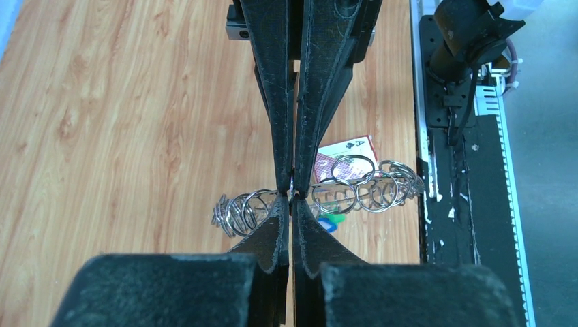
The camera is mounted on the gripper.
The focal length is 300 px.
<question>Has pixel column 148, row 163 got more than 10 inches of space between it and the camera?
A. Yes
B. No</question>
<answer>A. Yes</answer>
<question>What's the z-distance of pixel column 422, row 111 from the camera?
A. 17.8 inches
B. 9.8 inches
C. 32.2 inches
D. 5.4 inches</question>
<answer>A. 17.8 inches</answer>
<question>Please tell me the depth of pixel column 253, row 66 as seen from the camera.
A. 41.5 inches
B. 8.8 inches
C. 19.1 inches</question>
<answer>C. 19.1 inches</answer>
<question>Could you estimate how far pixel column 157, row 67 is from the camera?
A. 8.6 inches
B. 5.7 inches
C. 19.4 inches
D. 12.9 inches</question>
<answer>C. 19.4 inches</answer>
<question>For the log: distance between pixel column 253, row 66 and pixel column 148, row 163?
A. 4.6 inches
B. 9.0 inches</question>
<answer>B. 9.0 inches</answer>
